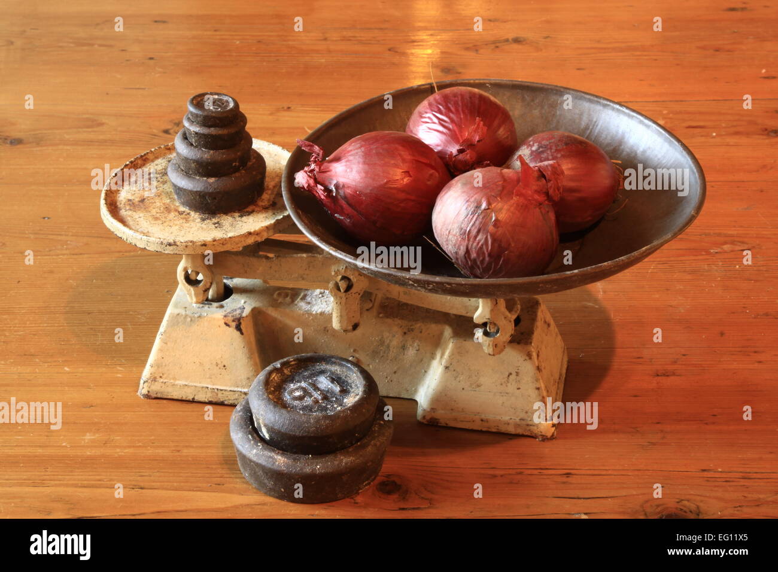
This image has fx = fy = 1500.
**Question:** Would the stack of iron weights at [312, 429] be more than 65 cm from the camera in this shot?
**Answer:** yes

**Question:** what's the gap in depth from the red onion at [377, 185] to the balance scale at [322, 315]
(in cm)
**Answer:** 13.1

**Question:** Estimate the camera's range to the flat scale plate at [181, 223]. (in cm)
**Answer:** 92.6

**Question:** Tell me the distance from the viewpoint to the shallow metal bowl at [531, 116]. (in cm)
**Answer:** 95.3

**Question:** which of the spot at [646, 161] and the spot at [17, 304] does the camera see from farther away
**Answer:** spot at [17, 304]

